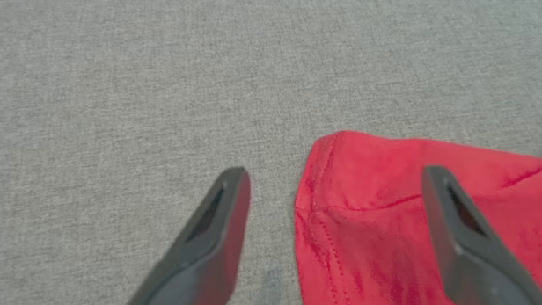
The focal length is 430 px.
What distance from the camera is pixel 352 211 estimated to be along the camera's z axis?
173mm

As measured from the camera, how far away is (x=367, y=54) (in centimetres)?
23.0

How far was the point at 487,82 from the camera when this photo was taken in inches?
8.40

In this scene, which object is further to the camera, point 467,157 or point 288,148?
point 288,148

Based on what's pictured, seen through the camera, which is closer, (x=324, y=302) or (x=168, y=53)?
(x=324, y=302)

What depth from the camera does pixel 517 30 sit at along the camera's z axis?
23.5cm

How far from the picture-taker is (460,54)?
0.226m

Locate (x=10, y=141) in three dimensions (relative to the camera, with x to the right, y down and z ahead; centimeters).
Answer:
(-11.7, -0.6, 21.7)

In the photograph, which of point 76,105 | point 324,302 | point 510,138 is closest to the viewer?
point 324,302

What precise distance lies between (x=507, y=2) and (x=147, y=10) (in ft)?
0.730

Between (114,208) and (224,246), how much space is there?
120mm

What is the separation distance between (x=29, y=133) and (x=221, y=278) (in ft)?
0.561

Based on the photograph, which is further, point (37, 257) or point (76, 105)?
point (76, 105)

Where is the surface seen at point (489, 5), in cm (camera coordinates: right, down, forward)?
(13.7, -9.2, 24.8)

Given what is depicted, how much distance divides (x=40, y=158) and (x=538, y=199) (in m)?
0.207

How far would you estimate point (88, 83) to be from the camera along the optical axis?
0.233 m

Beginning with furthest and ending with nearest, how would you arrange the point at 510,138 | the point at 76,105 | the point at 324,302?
the point at 76,105
the point at 510,138
the point at 324,302

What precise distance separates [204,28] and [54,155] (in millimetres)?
100

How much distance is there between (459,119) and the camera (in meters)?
0.202

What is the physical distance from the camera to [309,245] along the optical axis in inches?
6.89

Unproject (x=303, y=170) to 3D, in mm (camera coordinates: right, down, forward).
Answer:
(15, 8, 195)

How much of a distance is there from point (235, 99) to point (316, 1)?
8.9cm

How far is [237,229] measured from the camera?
9.3cm
